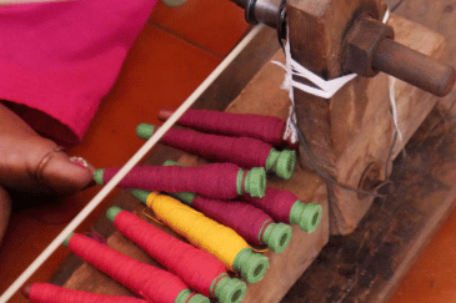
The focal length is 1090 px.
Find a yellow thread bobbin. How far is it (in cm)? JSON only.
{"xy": [208, 235], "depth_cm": 84.3}
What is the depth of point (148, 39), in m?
1.273
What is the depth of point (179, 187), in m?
0.886
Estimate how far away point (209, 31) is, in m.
1.273
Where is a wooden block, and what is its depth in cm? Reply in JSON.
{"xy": [360, 102], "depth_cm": 86.4}
